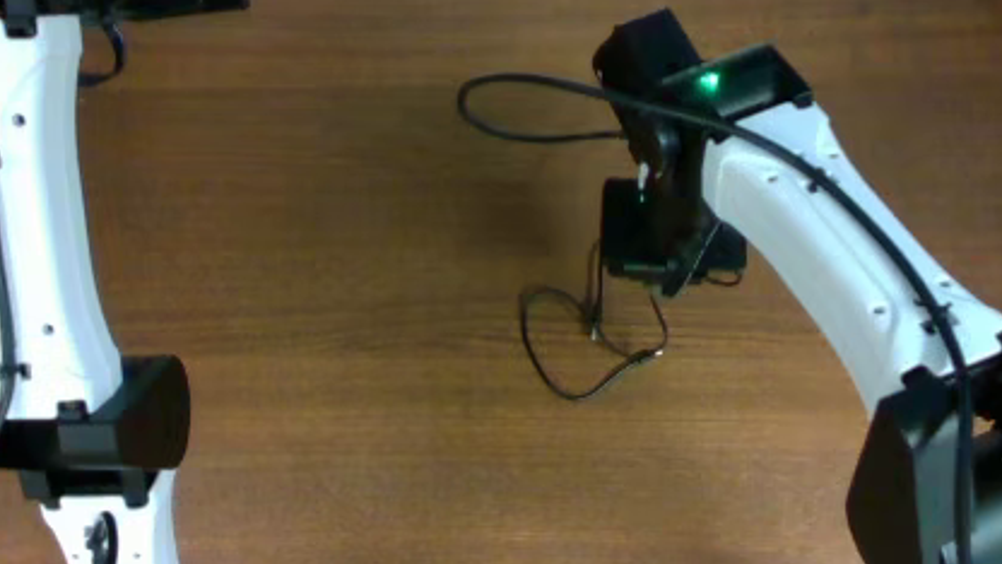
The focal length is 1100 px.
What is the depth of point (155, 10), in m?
0.63
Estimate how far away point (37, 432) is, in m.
0.57
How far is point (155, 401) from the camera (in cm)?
56.1
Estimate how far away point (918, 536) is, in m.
0.48
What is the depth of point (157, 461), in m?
0.56
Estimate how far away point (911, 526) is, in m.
0.49
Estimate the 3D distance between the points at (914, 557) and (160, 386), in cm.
37.5
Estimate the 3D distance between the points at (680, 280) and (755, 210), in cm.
21.1
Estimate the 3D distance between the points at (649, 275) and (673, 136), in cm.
18.9
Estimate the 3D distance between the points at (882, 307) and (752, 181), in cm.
9.9
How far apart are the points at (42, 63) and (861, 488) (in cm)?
41.7
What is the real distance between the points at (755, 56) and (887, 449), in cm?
24.1
